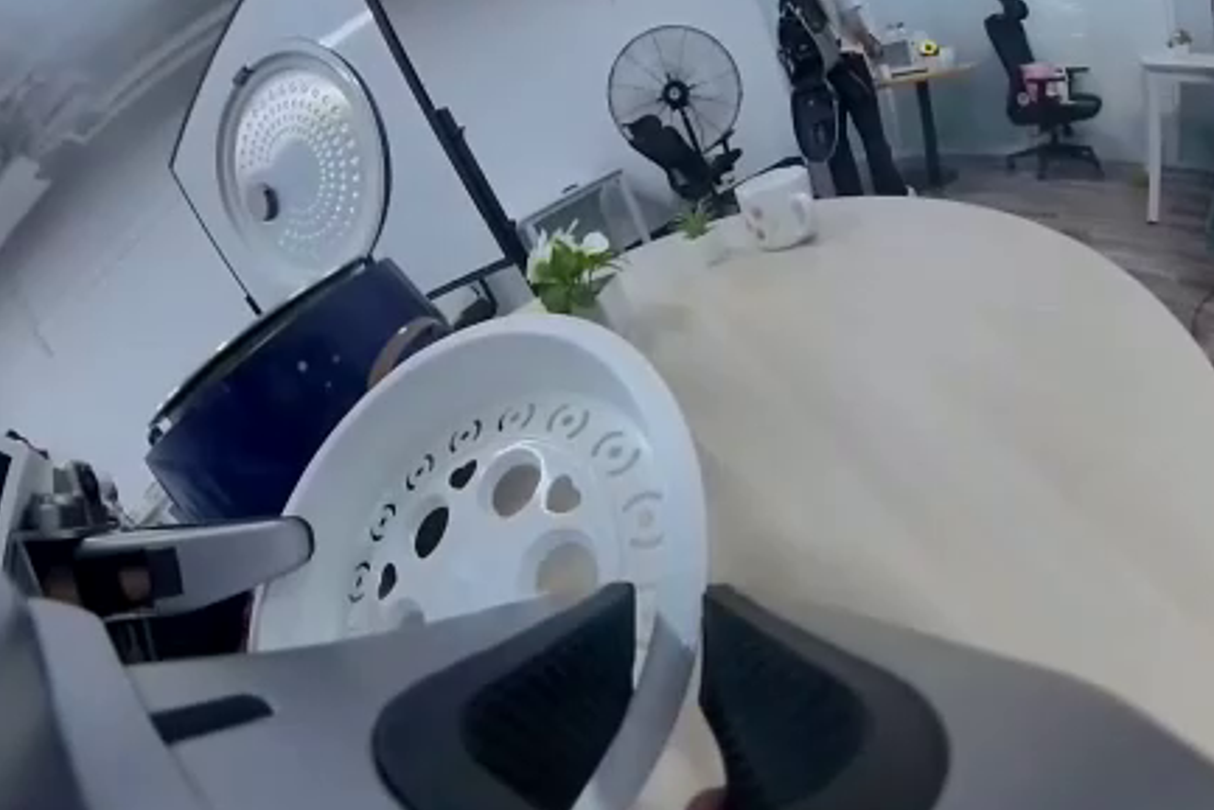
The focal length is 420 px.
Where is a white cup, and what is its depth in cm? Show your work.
Location: (778, 200)
Opposite edges: (743, 218), (810, 199)
Span in the image = sqrt((810 - 743)^2 + (218 - 199)^2) = 70 px
True span ≈ 8.9 cm
Depth = focal length * true span / span in the image = 420 * 8.9 / 70 = 53.4 cm
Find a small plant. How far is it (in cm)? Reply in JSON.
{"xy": [564, 270], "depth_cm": 43.3}
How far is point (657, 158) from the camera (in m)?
2.976
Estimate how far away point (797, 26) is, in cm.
174.7
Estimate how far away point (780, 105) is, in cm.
369.4
